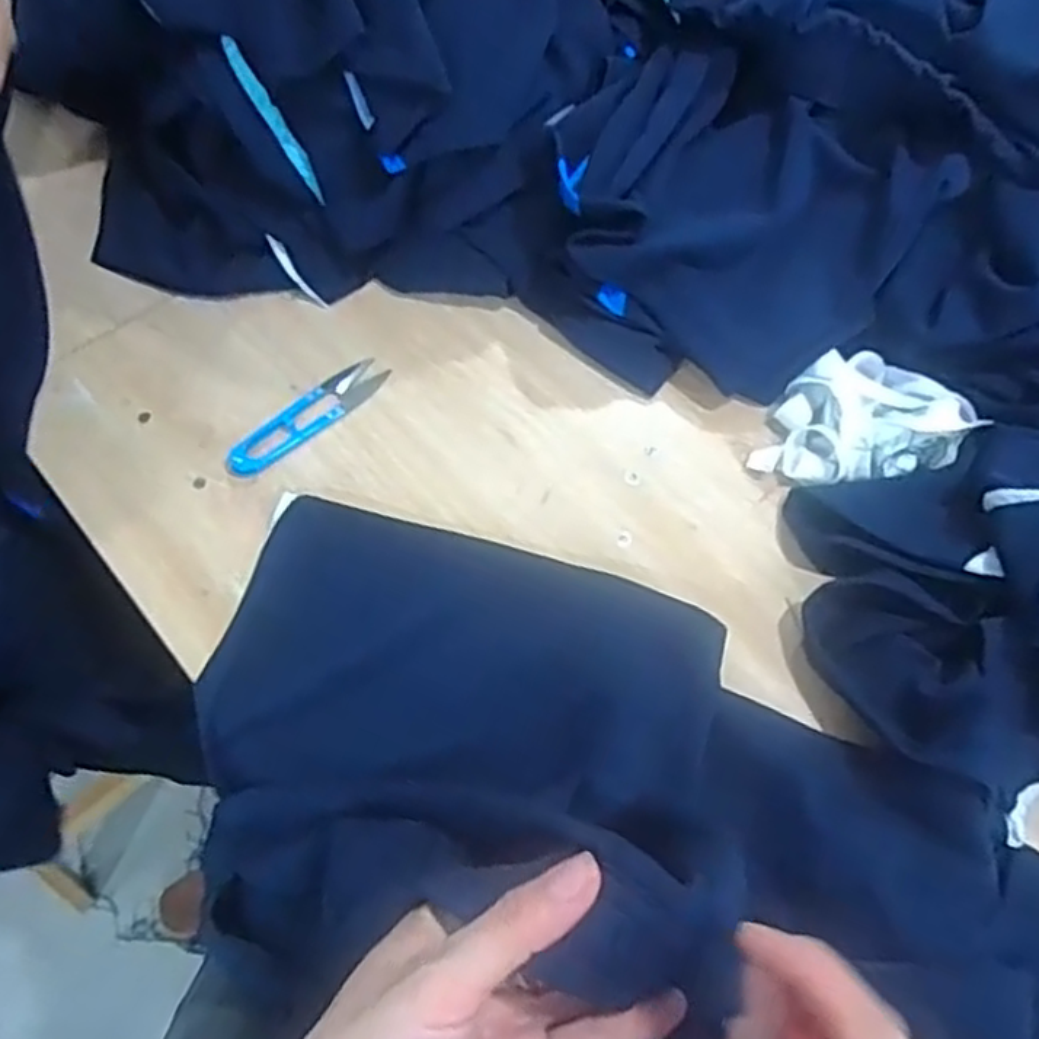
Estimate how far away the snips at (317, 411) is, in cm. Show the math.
Edge pixels: (231, 475), (389, 370)
Real size ≈ 12.5 cm
Size in the image = √((389 - 231)² + (475 - 370)²) = 190 px
Focal length ≈ 920 px
Depth = focal length × real size / size in the image = 920 × 12.5 / 190 = 60.5 cm
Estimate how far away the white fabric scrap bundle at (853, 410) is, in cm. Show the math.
Edge pixels: (767, 424), (991, 424)
Real size ≈ 14.3 cm
Size in the image = 991 - 767 = 224 px
Depth = focal length × real size / size in the image = 920 × 14.3 / 224 = 58.7 cm
